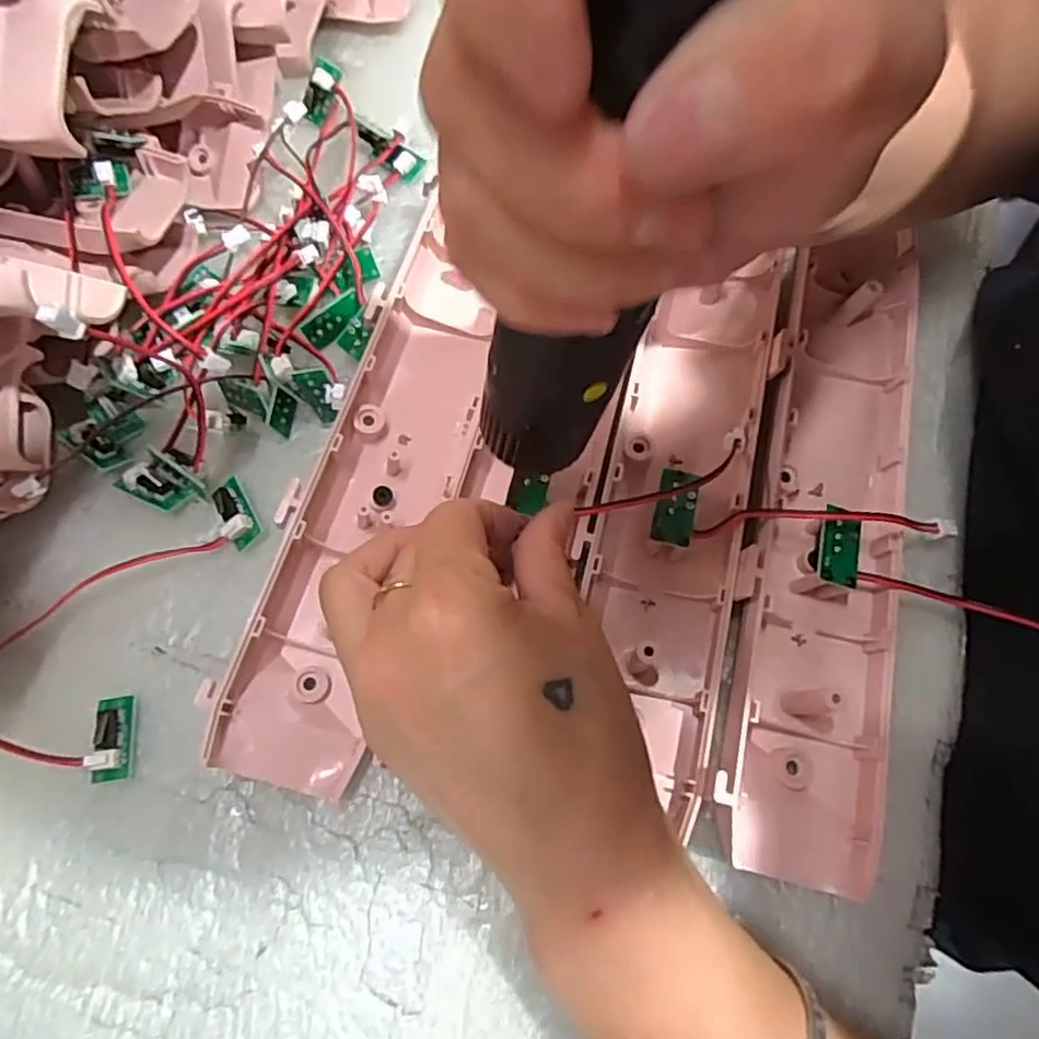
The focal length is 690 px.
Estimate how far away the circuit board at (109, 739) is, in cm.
24.7
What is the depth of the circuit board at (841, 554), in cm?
24.6
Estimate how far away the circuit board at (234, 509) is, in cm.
27.8
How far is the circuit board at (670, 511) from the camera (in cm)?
25.2
